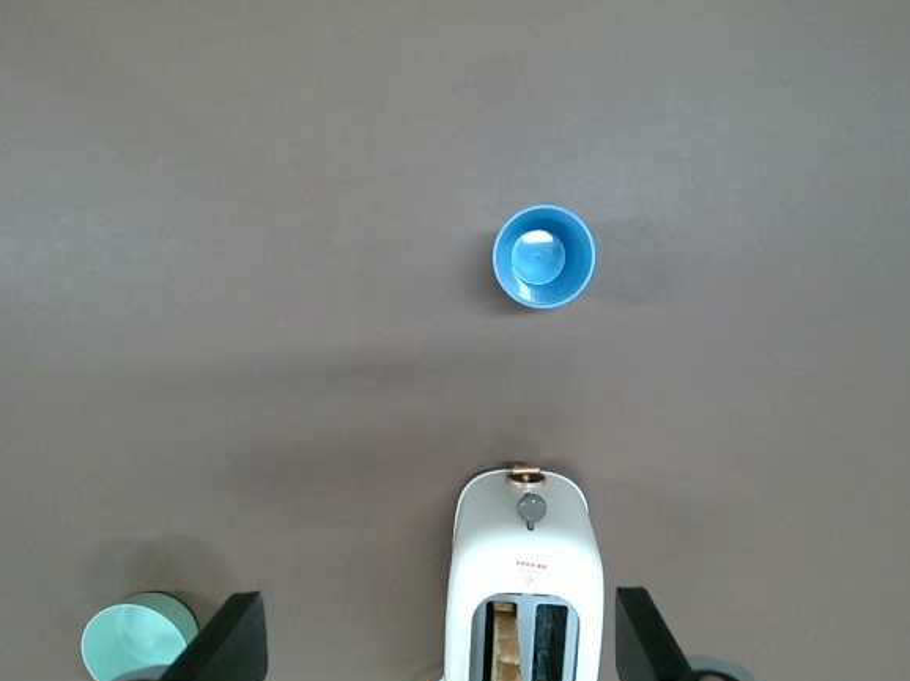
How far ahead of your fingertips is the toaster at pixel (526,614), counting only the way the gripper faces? 33.1 centimetres
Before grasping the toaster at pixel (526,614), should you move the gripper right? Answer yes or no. Yes
